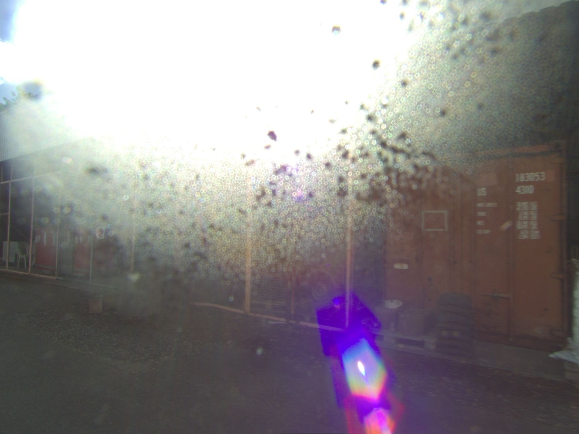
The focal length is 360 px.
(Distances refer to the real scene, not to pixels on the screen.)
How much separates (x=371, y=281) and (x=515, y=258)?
2.21 meters

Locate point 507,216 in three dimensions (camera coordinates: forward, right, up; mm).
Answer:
(4611, 2940, 7)

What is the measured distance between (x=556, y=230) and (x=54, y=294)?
9912 mm

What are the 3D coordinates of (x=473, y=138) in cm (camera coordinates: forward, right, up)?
(1193, 638, 260)

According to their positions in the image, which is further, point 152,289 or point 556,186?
point 152,289

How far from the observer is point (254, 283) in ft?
20.5

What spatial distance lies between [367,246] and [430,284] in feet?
6.01

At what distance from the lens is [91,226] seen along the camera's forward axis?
11.3m

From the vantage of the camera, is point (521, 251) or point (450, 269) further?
point (450, 269)

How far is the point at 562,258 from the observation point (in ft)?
13.9

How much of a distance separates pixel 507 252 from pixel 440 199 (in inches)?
44.6

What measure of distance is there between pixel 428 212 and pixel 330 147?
9.33m

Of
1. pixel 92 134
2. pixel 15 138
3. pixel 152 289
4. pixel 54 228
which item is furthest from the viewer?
pixel 15 138

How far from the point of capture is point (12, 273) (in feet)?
41.0

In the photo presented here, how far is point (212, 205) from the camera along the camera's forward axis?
28193mm

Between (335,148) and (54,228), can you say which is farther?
(335,148)

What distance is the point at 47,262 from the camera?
40.1 ft

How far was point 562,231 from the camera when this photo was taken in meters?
4.24

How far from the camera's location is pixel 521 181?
14.9 ft

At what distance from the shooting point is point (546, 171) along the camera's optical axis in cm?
437

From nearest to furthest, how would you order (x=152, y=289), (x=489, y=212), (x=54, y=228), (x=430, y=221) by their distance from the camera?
(x=489, y=212) → (x=430, y=221) → (x=152, y=289) → (x=54, y=228)

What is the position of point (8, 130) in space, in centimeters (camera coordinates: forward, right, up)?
(1345, -1001, 298)

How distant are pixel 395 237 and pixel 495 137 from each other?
8.43 meters
